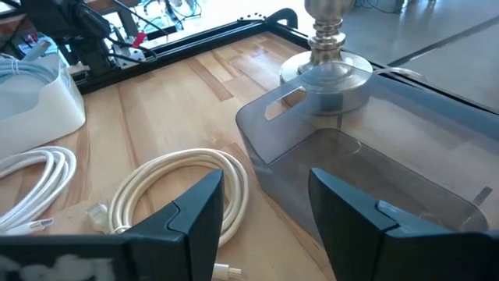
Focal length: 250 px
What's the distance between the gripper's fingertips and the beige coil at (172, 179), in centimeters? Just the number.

21.0

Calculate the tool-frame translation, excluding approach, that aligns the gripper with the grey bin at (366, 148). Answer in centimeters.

12.3 right and 5.3 down

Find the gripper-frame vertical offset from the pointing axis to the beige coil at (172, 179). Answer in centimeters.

9.0 down

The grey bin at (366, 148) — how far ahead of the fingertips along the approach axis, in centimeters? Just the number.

16.8

